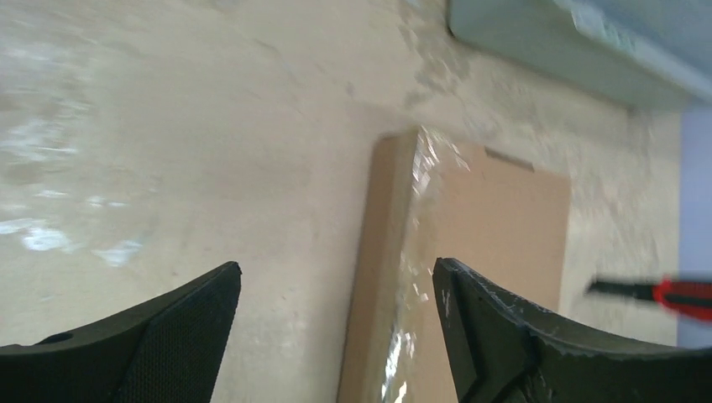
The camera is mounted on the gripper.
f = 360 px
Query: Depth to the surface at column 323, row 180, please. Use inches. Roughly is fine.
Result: Approximately 11 in.
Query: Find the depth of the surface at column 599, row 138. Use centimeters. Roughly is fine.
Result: Estimated at 47 cm.
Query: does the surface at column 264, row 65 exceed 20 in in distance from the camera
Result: No.
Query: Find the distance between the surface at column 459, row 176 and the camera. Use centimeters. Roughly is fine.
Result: Depth: 26 cm.
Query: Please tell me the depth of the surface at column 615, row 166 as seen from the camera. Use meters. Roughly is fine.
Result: The depth is 0.49 m.
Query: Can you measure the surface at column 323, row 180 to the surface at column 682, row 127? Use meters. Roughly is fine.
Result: roughly 0.67 m
